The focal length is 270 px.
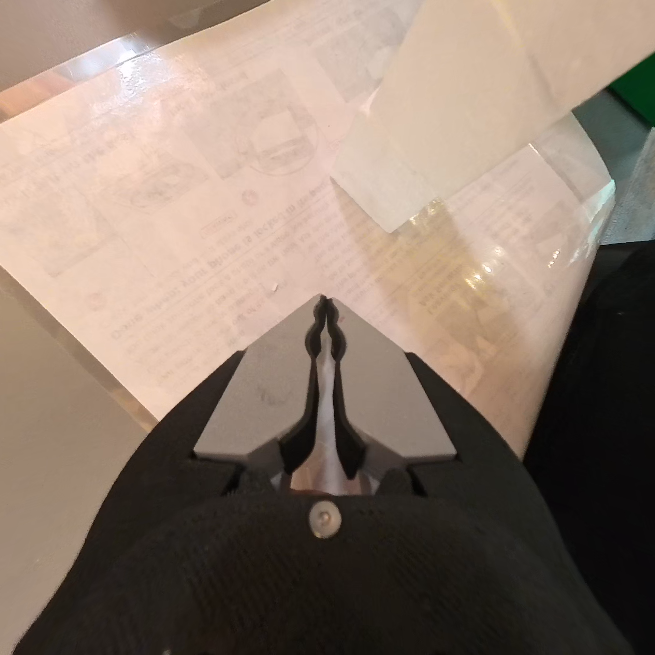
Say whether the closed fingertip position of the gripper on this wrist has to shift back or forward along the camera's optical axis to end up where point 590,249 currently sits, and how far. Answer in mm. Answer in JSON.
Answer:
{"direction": "forward", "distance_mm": 42}

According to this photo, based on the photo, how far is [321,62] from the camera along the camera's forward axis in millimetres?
156

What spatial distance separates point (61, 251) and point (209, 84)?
10.8 cm

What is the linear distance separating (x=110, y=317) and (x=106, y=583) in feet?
0.377

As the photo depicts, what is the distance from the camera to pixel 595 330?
0.567 feet

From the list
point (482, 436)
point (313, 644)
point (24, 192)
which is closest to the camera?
point (313, 644)

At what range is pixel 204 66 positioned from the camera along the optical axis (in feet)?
0.458

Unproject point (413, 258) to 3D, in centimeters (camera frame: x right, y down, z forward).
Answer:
(5.1, -4.1, 16.3)

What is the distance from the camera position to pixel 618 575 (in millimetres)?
118

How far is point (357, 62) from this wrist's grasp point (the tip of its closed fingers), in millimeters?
143

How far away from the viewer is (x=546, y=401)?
0.175 m

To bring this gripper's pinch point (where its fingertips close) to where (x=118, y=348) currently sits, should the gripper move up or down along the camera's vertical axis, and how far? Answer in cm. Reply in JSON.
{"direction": "down", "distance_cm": 2.5}

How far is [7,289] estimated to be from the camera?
0.383ft

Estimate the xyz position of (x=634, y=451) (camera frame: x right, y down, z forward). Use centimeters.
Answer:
(14.6, 5.9, 13.1)

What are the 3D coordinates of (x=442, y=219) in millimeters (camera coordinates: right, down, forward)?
(71, -67, 170)

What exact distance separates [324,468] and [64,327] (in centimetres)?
13.8

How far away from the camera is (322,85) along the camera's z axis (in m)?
0.156

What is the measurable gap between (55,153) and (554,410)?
293 mm

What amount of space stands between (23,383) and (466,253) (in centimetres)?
23.3

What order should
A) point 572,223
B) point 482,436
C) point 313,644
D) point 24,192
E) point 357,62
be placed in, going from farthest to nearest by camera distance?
1. point 572,223
2. point 357,62
3. point 24,192
4. point 482,436
5. point 313,644

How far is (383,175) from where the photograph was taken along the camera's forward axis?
132mm

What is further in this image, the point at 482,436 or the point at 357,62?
the point at 357,62

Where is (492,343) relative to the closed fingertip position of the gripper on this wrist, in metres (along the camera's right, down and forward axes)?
(0.102, 0.025, 0.016)

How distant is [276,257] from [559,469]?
0.192 meters

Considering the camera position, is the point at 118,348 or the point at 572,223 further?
the point at 572,223

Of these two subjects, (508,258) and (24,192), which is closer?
(24,192)

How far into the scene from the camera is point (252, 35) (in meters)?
0.146
